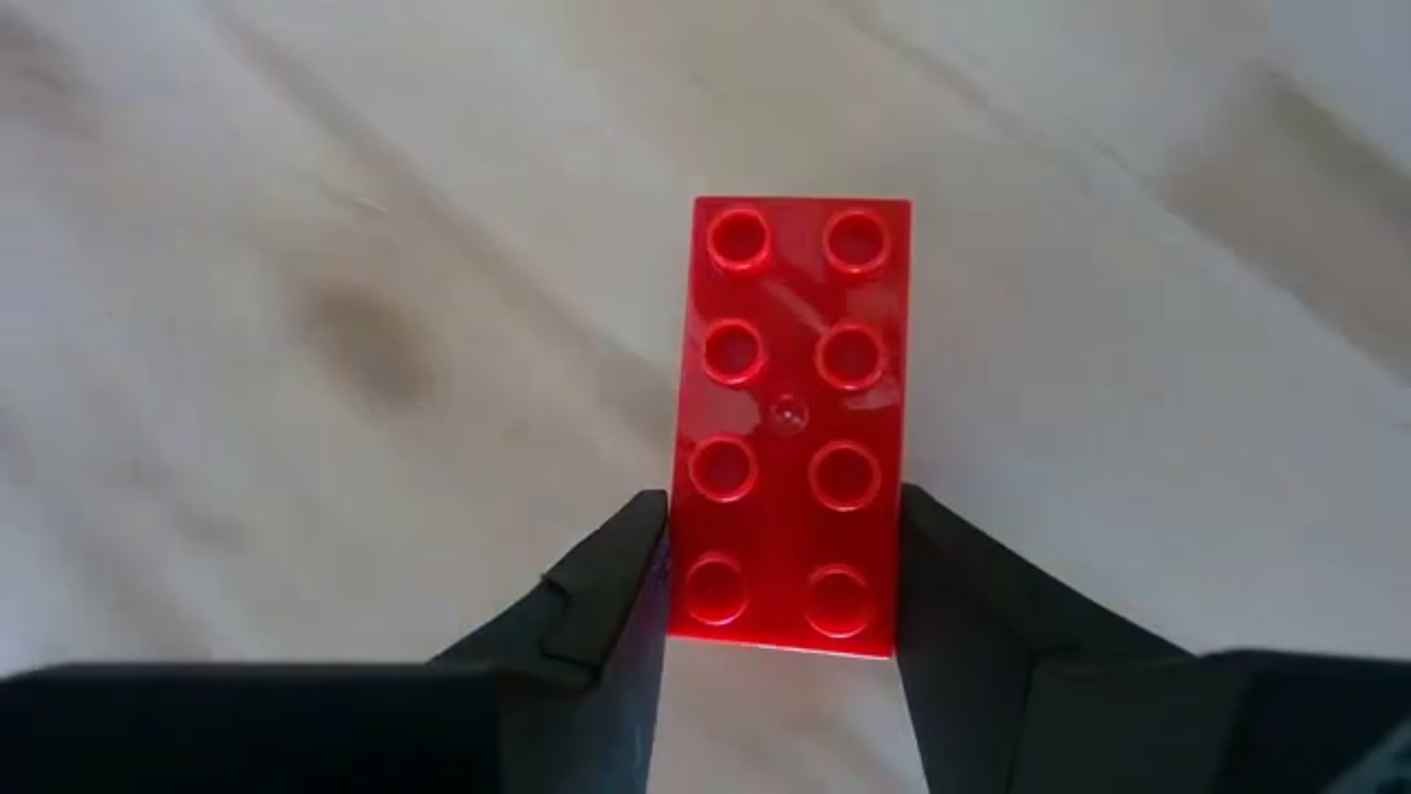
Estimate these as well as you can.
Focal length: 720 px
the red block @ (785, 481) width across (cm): 2.9
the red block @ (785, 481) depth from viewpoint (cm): 9.3
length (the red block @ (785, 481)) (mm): 59
